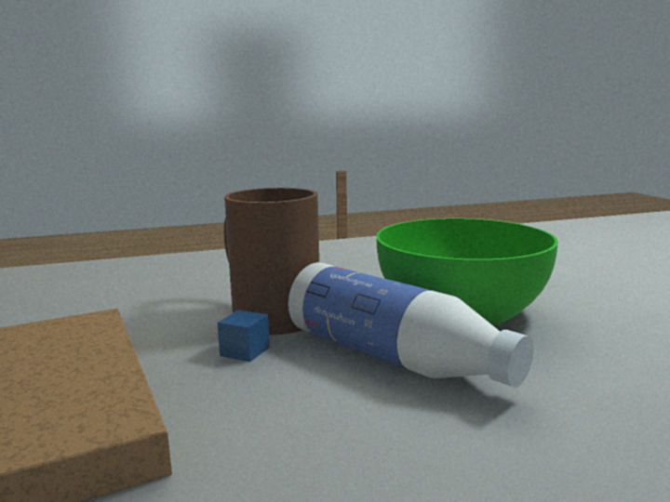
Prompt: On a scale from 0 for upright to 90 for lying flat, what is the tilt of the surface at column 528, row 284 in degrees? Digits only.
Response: 14

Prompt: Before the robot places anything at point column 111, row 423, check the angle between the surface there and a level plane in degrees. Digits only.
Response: 0

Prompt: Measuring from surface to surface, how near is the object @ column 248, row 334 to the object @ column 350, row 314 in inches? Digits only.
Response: 0.8

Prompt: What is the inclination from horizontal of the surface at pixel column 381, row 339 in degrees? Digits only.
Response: 87

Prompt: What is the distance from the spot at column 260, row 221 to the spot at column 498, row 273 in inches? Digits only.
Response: 6.7

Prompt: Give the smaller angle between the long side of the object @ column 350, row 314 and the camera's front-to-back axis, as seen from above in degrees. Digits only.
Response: 46

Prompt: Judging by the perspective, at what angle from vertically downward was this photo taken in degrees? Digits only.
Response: 75

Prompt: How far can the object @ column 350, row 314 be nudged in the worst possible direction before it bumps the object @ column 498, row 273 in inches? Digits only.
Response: 0.6

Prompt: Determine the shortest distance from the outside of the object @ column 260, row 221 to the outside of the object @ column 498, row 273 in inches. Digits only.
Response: 1.8

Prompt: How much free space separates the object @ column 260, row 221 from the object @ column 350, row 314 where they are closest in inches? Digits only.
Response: 0.2

